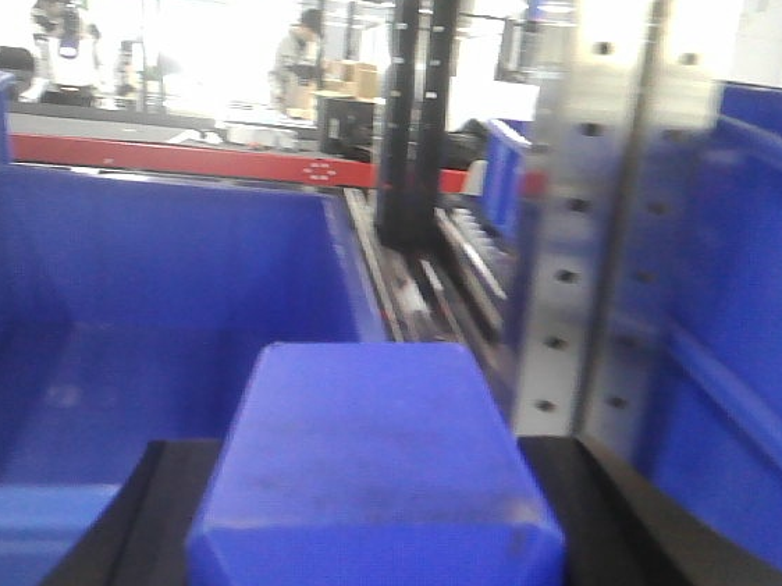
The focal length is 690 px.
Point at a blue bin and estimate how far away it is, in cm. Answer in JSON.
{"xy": [374, 521], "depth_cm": 7.0}
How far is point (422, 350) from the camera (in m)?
0.11
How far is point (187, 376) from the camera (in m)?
0.70
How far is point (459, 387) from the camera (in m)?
0.10
